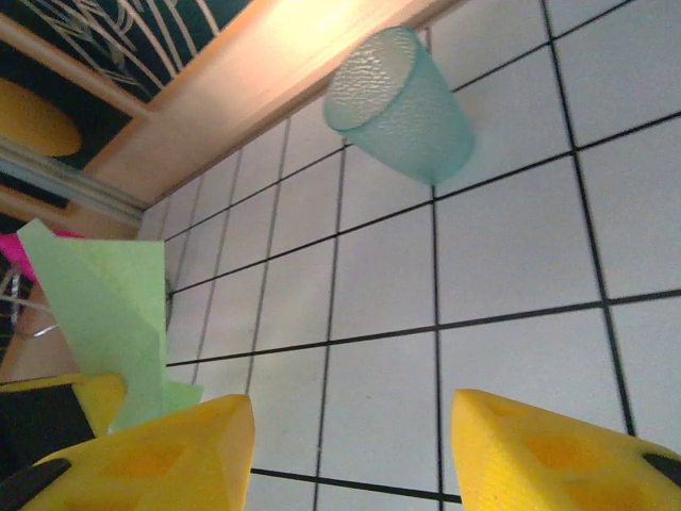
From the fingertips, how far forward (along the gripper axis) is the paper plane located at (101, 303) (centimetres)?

~14 centimetres.

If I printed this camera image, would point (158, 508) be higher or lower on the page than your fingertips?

Lower.

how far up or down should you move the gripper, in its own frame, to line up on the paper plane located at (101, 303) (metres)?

0.06 metres down.

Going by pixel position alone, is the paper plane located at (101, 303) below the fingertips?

No.

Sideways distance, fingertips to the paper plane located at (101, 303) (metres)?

0.15 metres left.

